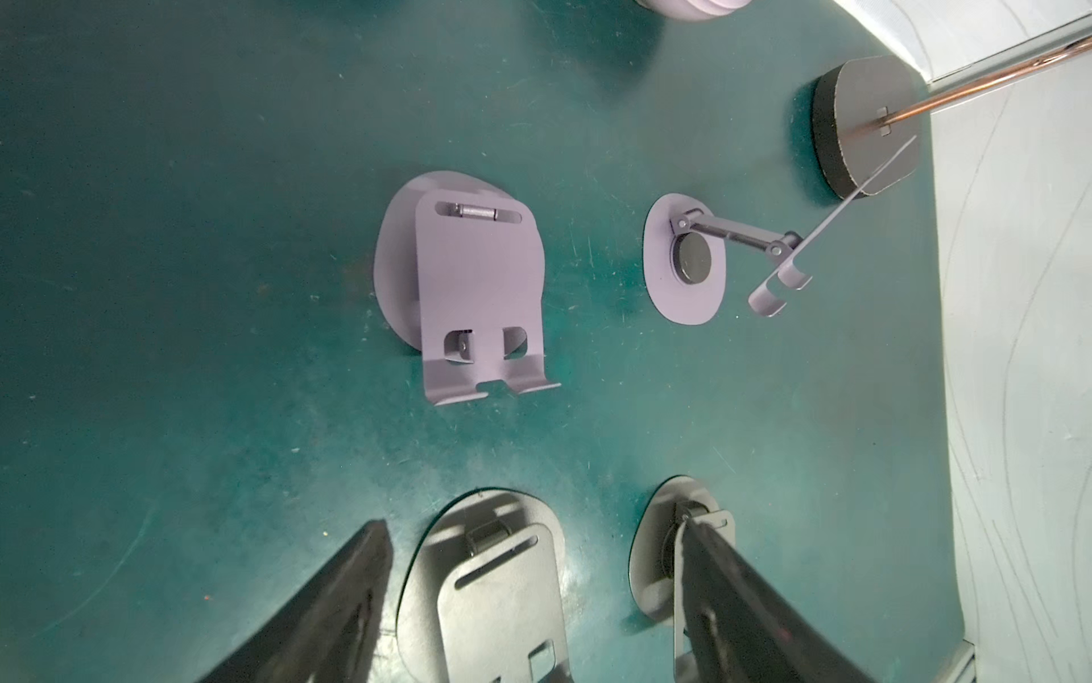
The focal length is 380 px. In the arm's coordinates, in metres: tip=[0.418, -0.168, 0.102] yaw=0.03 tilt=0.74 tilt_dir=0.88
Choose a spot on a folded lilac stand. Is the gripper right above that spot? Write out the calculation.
Folded lilac stand: at (474, 289)
Where the gripper would land: (435, 461)
Offset right in the image ≈ 0.011 m
Offset up in the image ≈ 0.072 m
Image right, in the arm's axes = (cos(yaw), sin(yaw)) = (cos(0.03), sin(0.03)) = (1.000, 0.030)
Image up, in the arm's axes = (-sin(yaw), cos(yaw)) = (-0.030, 1.000)
Move = offset right × image right + offset up × image up = 0.011 × (1.000, 0.030) + 0.072 × (-0.030, 1.000) = (0.009, 0.072) m
Target = tip + move = (0.418, -0.168) + (0.009, 0.072) = (0.427, -0.096) m
Length of the move = √(0.009² + 0.072²) = 0.073 m
Lined up (within 0.02 m)? 0.073 ≥ 0.02, so no
